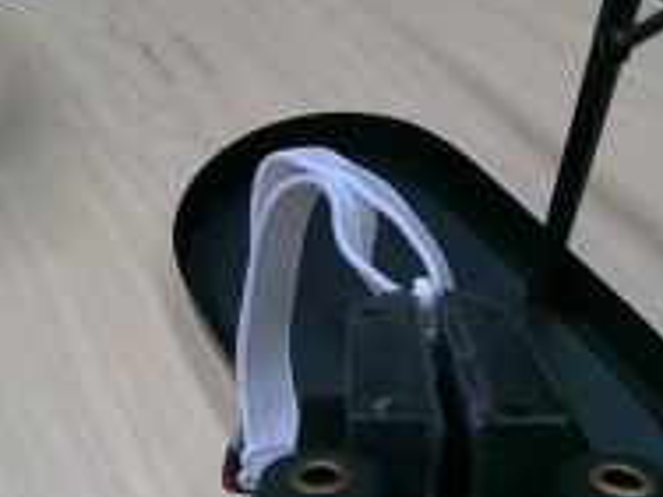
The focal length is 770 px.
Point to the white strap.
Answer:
(283, 280)

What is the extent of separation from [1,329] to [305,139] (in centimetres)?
17.8

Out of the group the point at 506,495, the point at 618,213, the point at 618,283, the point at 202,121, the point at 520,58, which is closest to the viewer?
the point at 506,495

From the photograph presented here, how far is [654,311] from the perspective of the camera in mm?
356

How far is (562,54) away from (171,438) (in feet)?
1.12

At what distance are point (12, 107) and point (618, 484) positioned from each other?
0.47 metres

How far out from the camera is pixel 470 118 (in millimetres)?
453

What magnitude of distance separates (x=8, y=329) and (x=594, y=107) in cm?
27.3

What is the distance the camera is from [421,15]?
526mm

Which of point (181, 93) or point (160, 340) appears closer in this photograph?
point (160, 340)

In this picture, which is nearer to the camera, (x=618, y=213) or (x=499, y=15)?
(x=618, y=213)

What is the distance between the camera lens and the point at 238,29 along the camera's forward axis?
522mm

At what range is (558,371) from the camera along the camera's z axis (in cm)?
33.0

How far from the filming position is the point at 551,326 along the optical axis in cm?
34.7

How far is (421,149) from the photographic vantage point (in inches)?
15.88

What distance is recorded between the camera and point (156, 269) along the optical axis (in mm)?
381

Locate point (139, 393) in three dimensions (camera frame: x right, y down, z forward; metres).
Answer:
(-0.084, 0.063, 0.334)

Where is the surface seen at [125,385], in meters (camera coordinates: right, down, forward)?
(-0.091, 0.061, 0.337)
